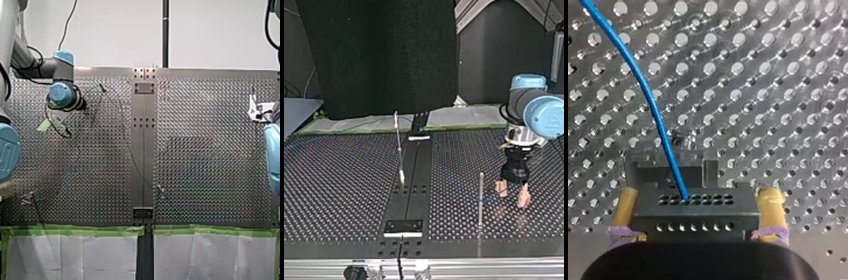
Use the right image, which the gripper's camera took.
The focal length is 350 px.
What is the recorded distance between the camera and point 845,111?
277mm

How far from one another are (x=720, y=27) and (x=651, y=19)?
0.155 feet

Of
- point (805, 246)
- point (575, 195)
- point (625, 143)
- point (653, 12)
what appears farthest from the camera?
point (805, 246)

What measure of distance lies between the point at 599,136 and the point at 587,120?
1.6 cm

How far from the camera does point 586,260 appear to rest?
0.339 meters

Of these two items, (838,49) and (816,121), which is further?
(816,121)

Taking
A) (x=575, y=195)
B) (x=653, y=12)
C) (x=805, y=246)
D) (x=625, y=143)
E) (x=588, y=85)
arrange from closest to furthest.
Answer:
(x=653, y=12), (x=588, y=85), (x=625, y=143), (x=575, y=195), (x=805, y=246)

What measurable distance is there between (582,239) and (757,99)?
20.8cm

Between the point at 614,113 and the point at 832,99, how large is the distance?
167mm

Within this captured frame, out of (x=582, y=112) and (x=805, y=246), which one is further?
(x=805, y=246)

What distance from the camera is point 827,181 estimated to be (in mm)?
305

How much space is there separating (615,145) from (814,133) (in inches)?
6.34

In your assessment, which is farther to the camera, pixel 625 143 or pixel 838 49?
pixel 625 143

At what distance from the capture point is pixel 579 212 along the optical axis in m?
0.314

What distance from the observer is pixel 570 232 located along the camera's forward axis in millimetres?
324

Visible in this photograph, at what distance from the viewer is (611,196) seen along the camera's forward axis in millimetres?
305

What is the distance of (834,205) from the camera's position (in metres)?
0.318

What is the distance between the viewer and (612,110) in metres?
0.269

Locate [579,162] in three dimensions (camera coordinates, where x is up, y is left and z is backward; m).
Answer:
(-0.019, 0.108, -0.290)

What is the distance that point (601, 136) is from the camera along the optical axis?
27.9 cm

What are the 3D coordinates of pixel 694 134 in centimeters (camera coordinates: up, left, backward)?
(0.4, 1.1, -28.2)

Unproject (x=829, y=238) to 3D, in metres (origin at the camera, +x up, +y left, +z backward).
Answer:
(-0.094, -0.115, -0.336)

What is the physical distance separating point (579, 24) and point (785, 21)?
141 mm
